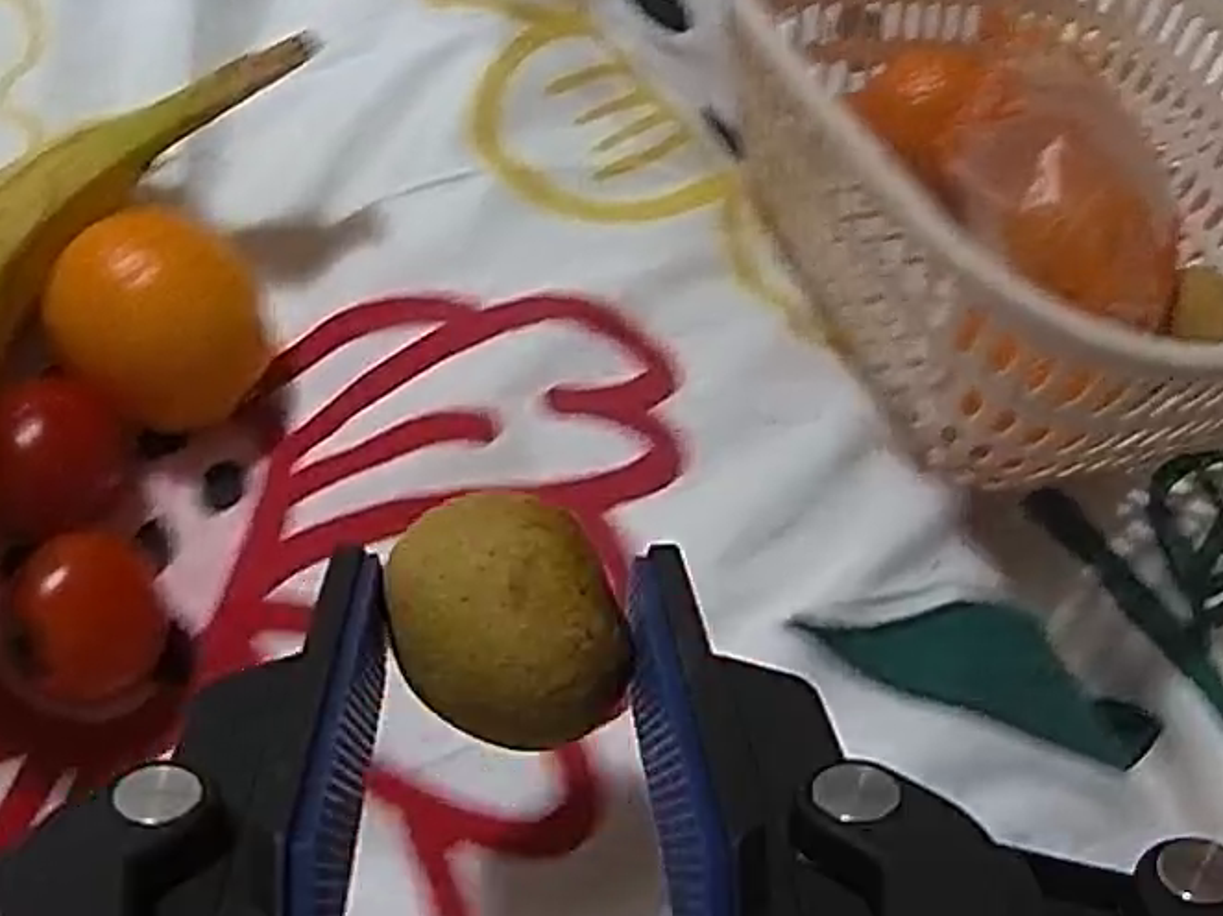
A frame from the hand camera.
> To decrease the gap between the yellow-green fruit at column 508, row 645 and the orange at column 152, row 318 by moving only the yellow-green fruit at column 508, row 645, do I sweep it right or left in the image?
left
> To check whether a tray fits between them, you run a ruler from the orange at column 152, row 318 toward the yellow-green fruit at column 508, row 645. Which way in the picture does it point, right or left?
right
